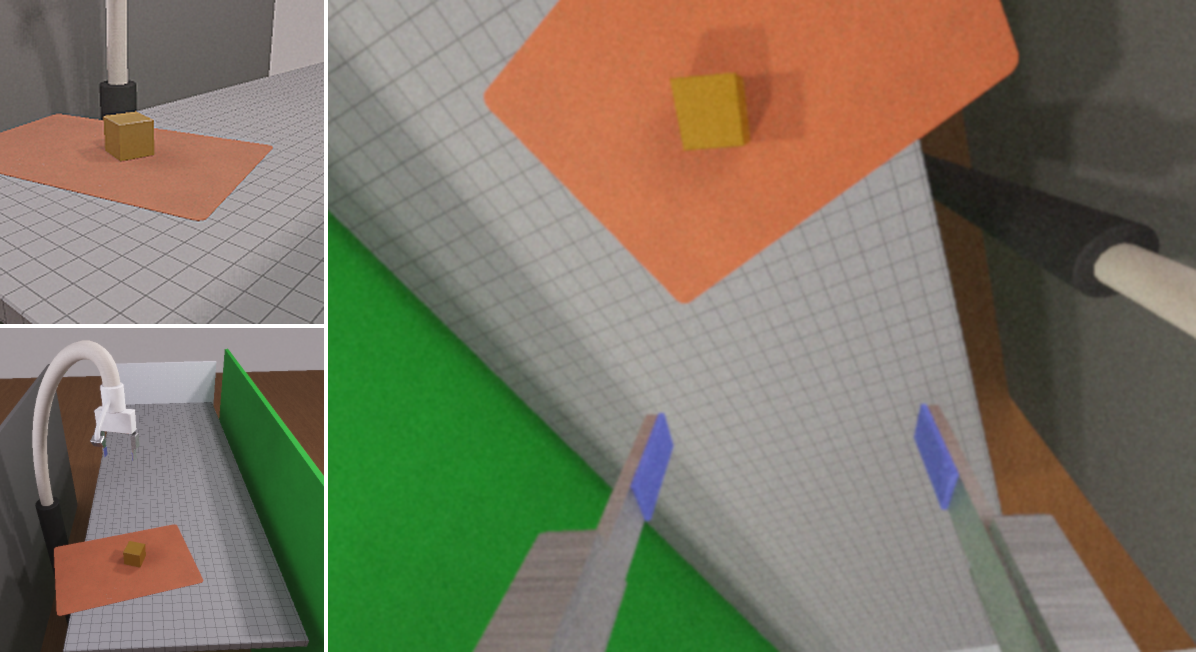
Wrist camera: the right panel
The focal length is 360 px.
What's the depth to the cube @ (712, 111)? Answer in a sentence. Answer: The cube @ (712, 111) sits about 12.1 in away.
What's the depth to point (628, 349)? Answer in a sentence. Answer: Point (628, 349) sits about 20.3 in away.
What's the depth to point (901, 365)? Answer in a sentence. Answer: Point (901, 365) sits about 19.3 in away.
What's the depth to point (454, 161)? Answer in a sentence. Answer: Point (454, 161) sits about 16.0 in away.
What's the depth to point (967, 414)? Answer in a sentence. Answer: Point (967, 414) sits about 20.8 in away.
